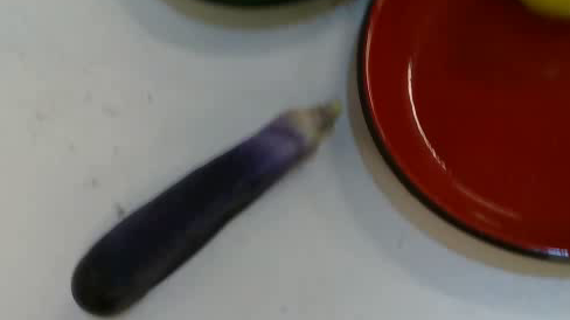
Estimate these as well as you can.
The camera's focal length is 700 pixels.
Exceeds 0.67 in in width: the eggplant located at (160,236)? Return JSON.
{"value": true}
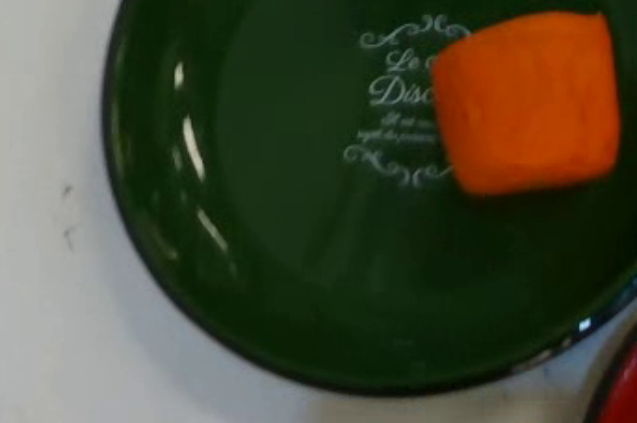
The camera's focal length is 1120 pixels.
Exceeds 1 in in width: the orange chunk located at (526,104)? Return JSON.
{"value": true}
